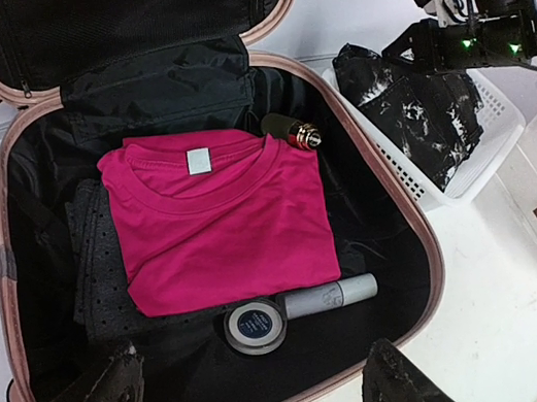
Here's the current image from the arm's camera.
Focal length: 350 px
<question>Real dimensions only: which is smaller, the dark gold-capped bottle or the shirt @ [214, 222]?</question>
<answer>The dark gold-capped bottle</answer>
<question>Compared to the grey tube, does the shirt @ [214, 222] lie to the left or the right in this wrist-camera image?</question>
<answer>Left</answer>
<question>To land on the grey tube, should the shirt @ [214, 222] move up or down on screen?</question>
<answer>Down</answer>
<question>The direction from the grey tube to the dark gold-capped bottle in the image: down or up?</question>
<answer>Up</answer>
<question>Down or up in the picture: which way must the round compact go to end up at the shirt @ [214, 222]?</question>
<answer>Up</answer>
